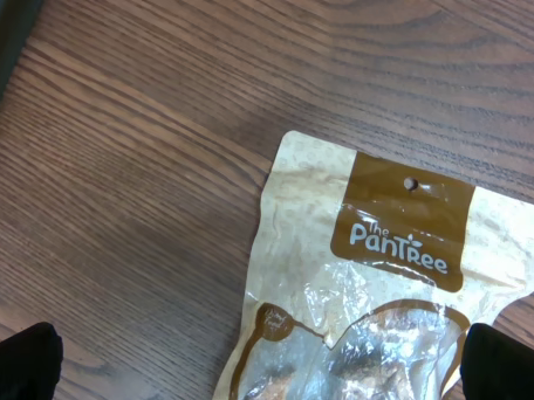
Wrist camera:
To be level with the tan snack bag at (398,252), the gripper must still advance 98 mm.
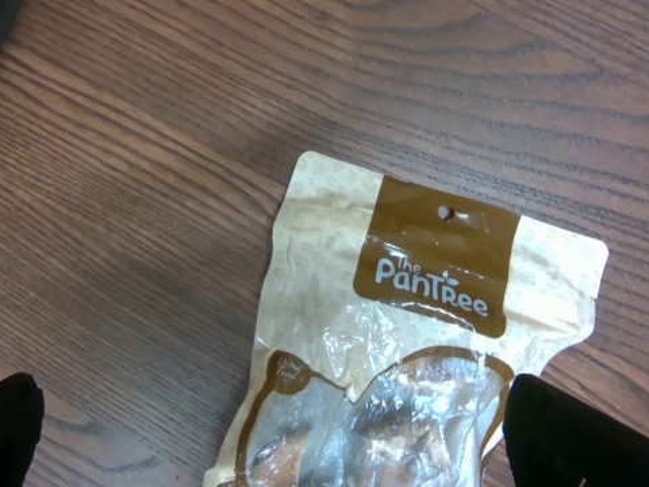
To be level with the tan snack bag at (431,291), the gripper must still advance 98 mm.
